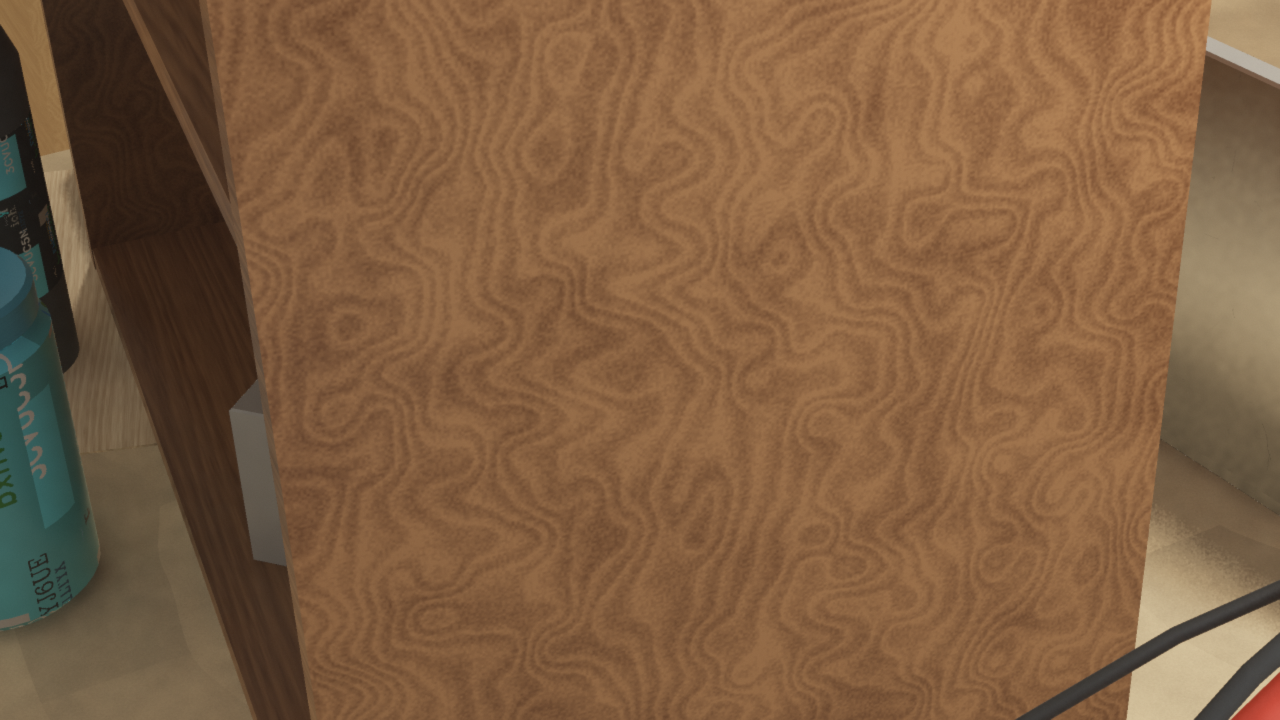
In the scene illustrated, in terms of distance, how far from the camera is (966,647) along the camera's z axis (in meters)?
0.626

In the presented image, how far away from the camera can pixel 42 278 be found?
902mm

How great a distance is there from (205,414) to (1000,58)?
451 mm

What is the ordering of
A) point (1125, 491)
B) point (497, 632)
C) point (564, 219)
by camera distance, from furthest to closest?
point (1125, 491) → point (497, 632) → point (564, 219)

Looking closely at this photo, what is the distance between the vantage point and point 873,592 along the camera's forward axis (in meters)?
0.601

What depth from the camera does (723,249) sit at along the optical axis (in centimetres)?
52.3

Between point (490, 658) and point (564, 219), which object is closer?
point (564, 219)

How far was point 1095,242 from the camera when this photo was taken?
56.5 cm

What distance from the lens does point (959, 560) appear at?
1.990 feet

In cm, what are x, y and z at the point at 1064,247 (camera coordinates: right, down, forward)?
(10.9, -2.9, 56.2)

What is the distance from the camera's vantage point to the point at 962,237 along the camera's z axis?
54.8 centimetres

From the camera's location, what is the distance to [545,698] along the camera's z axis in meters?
0.576

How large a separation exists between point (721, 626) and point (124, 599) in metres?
0.302

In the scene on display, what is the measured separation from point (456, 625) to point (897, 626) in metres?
0.132

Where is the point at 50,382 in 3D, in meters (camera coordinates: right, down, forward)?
(-0.204, 0.008, 0.756)

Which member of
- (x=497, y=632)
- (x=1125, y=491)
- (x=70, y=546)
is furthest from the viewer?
(x=70, y=546)

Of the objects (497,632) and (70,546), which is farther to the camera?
(70,546)

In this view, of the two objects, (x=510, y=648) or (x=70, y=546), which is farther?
(x=70, y=546)

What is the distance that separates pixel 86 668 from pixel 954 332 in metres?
0.364

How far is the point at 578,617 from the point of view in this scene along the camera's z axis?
56.6 centimetres

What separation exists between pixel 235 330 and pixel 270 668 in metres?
0.223

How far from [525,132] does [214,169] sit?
0.073m

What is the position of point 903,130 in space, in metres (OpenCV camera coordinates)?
(0.063, -0.055, 0.524)
